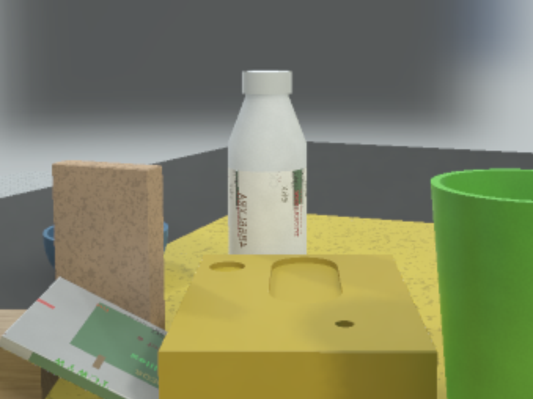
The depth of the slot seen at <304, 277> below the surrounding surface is 0.004 m.
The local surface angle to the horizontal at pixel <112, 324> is 29 deg.
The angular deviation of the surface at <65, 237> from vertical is 0 deg.
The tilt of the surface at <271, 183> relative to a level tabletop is 90 deg.
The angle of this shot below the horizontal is 11 deg.
